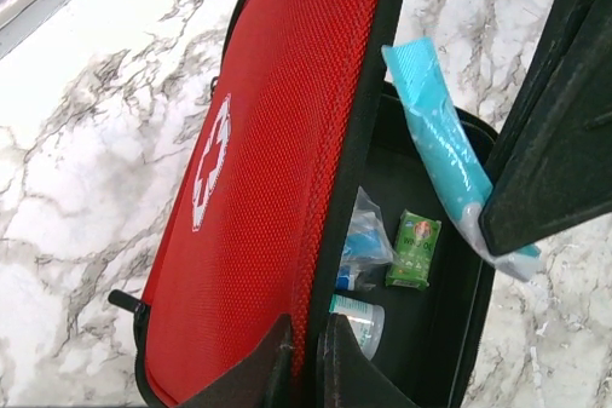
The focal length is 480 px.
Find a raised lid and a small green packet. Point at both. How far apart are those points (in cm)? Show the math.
Raised lid: pixel (270, 176), depth ≈ 15.6 cm
Small green packet: pixel (415, 247), depth ≈ 39.6 cm
Gap across the image ≈ 9.0 cm
Depth gap = 39.6 - 15.6 = 24.0 cm
Distance = sqrt(gap across the image^2 + depth gap^2) = sqrt(9.0^2 + 24.0^2) = 25.6 cm
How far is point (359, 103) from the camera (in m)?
0.13
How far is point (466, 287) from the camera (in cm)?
35.4
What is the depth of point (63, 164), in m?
0.41
